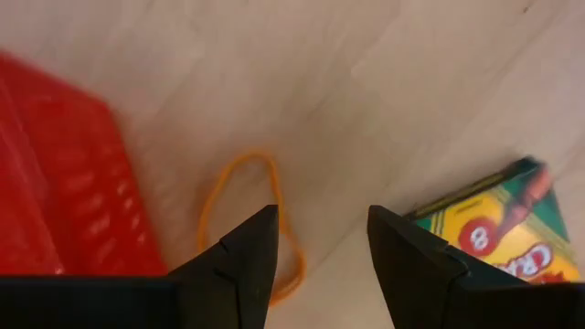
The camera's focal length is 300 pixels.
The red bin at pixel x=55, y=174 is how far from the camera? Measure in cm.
~7.6 cm.
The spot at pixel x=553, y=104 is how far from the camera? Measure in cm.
~12.2 cm.
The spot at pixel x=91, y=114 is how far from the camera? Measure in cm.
~10.1 cm.
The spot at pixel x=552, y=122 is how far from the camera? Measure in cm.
~12.3 cm.
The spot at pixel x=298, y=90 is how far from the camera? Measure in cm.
~11.7 cm.
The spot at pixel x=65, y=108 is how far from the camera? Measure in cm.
~8.8 cm.
